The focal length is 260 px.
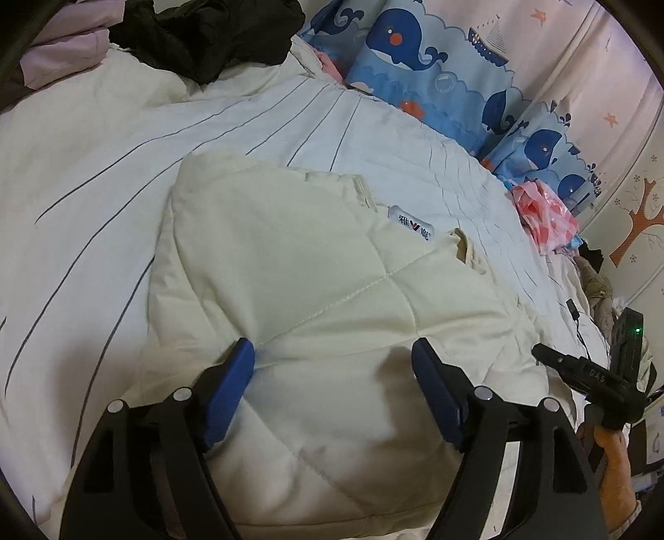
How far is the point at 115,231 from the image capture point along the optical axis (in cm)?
12.9

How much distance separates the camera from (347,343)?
5.42 inches

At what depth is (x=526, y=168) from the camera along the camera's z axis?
2.424ft

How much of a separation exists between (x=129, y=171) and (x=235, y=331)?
0.620 feet

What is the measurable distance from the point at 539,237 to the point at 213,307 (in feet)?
2.967

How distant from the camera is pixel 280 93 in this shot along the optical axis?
1.517ft

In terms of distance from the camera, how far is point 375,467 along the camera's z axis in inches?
3.82

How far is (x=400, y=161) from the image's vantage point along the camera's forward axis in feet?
1.583

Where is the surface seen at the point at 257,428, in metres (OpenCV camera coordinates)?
(-0.034, 0.070, 0.100)

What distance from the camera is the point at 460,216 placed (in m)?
0.442

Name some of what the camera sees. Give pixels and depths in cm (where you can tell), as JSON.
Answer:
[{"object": "cream jacket", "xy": [316, 298], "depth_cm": 14.7}, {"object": "label", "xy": [413, 225]}, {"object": "bed", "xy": [103, 166]}]

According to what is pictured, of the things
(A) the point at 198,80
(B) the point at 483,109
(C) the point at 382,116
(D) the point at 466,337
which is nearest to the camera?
(D) the point at 466,337

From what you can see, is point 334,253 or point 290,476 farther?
point 334,253

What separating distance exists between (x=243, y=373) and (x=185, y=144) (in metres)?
0.272

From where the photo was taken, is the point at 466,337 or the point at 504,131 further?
the point at 504,131

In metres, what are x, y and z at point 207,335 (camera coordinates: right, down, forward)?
(-0.066, 0.030, 0.121)

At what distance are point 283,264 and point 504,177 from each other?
1.023 meters

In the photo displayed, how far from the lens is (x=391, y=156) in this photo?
481 millimetres
